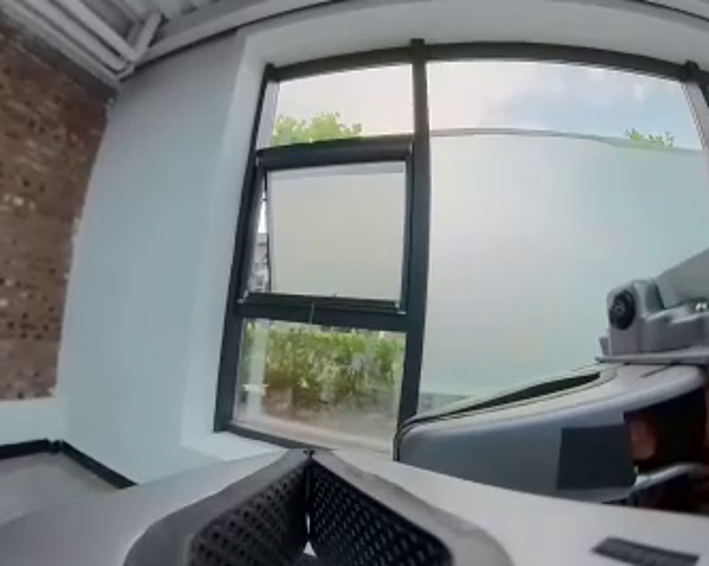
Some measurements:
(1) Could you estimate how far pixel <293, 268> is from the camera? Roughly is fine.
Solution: 1.6 m
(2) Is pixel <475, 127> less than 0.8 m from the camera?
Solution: no
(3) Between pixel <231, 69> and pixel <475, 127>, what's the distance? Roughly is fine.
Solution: 1.4 m
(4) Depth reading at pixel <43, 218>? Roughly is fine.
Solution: 1.4 m
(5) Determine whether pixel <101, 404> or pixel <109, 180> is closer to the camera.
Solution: pixel <101, 404>
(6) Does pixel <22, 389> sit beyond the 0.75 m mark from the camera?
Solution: yes
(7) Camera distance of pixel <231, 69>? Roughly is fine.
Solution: 1.5 m
